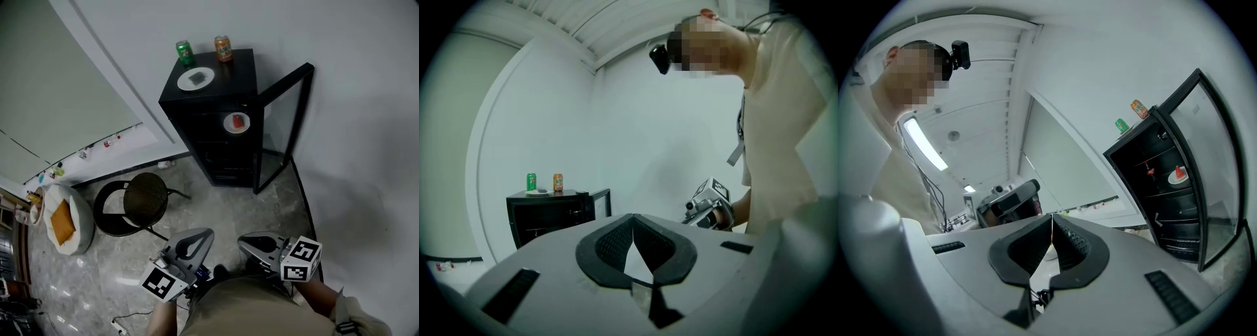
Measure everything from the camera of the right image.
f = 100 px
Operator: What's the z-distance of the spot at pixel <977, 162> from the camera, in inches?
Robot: Its depth is about 93.4 inches.
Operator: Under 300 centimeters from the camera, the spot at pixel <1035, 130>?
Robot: yes
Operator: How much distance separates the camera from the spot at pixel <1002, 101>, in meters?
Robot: Close to 1.597 meters.
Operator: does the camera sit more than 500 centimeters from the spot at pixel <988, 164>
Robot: no
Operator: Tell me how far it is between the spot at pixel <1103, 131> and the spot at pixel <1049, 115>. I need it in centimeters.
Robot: About 94.8 centimeters apart.
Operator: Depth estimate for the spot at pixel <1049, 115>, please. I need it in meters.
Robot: Its depth is about 1.447 meters.
